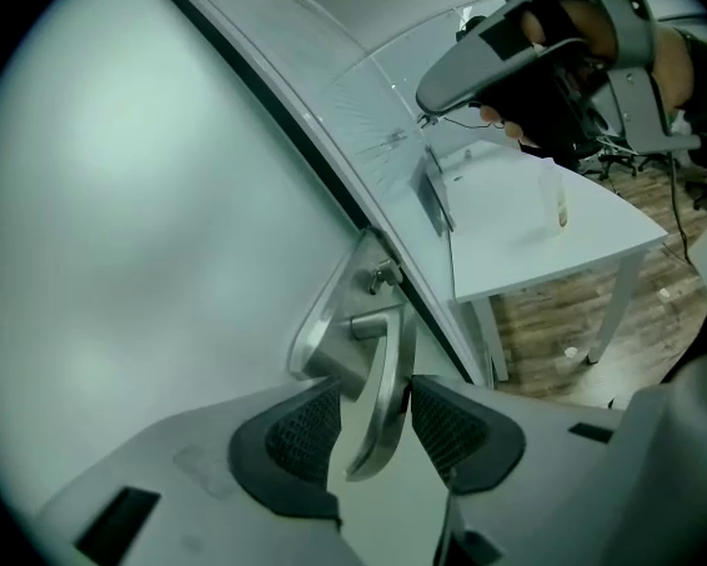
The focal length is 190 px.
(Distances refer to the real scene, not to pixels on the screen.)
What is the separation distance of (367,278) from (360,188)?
0.113m

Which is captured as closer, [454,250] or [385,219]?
[385,219]

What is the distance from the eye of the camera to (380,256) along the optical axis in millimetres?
212

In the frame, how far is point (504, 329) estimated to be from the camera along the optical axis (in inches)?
36.07

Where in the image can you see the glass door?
[160,215]

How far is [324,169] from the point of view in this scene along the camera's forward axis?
0.199 m

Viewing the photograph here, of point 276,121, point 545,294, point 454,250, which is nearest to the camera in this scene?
point 276,121

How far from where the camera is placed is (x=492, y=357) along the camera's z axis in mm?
612

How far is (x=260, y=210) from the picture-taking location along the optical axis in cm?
14.5

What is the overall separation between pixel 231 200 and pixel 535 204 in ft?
2.700

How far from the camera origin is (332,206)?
0.711ft

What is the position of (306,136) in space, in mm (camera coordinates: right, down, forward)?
(-55, -160, 177)

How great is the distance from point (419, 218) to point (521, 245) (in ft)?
1.005

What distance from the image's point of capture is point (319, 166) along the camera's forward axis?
198 mm

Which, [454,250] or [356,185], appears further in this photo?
[454,250]

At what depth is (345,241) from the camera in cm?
21.9

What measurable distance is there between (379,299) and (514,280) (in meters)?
0.394

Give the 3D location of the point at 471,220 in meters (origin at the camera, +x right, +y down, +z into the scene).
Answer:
(0.454, -0.247, 0.630)
